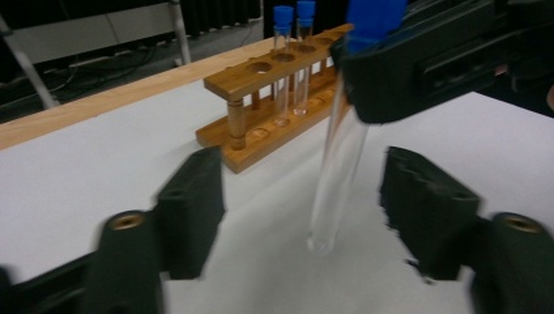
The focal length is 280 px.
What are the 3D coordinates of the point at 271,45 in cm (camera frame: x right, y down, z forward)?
(-1.2, -22.2, 55.8)

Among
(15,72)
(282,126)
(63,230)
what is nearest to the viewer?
(63,230)

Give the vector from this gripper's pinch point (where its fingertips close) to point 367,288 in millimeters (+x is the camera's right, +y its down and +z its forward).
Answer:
(51, 80, 76)

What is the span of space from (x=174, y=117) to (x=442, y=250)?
317 mm

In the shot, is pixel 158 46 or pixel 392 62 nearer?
pixel 392 62

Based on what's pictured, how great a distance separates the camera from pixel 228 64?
49.0 centimetres

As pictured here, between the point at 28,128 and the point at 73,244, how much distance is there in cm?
23.2

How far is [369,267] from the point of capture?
201 mm

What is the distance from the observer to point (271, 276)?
195 millimetres

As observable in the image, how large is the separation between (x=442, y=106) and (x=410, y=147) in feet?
0.345

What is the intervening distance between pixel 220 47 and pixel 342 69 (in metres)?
2.210

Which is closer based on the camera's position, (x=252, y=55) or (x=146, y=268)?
(x=146, y=268)

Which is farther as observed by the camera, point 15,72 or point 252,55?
point 15,72

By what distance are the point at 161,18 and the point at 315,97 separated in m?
1.570

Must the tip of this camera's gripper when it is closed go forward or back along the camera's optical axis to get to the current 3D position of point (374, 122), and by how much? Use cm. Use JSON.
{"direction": "back", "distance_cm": 2.4}

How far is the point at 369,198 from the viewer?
248mm

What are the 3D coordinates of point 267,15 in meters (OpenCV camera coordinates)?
(-0.049, -0.709, 1.405)

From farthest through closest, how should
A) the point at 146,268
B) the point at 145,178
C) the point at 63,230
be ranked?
the point at 145,178 > the point at 63,230 > the point at 146,268

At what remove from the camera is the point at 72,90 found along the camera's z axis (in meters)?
1.598

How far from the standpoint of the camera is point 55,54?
135.9 centimetres

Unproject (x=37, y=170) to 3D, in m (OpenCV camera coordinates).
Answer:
(-0.227, 0.012, 0.267)

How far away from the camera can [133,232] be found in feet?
0.214

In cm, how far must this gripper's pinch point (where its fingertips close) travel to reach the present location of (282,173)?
15.6

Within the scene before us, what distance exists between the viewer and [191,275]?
78 mm

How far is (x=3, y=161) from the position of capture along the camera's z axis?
27.6 cm

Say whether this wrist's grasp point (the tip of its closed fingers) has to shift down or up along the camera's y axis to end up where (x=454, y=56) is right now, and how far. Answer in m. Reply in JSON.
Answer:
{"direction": "up", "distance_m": 0.035}

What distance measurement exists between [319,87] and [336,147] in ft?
0.916
